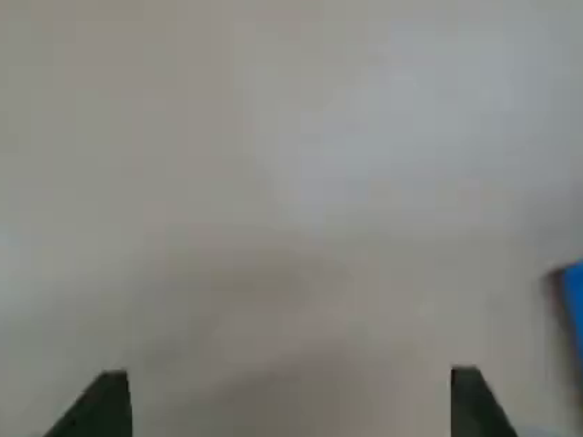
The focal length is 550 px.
Is the surface at (x=440, y=44) in excess of 5 inches from the lens? -> yes
How far is the surface at (x=440, y=44) to the surface at (x=143, y=107)? A rough figure will do. Don't use digits. -> seven inches
How far is the surface at (x=11, y=132) from me, looking through this camera? A rough figure will do. Don't use digits. -> twelve inches
From where this photo was taken, how far away is the surface at (x=127, y=139)? A rough figure will do. Don't use digits. -> twelve inches
Depth reading at the surface at (x=143, y=107)? A rough figure will do. Don't use digits. -> twelve inches
What depth does the camera see the surface at (x=312, y=215) at? A rough figure will do. Don't use digits. -> twelve inches
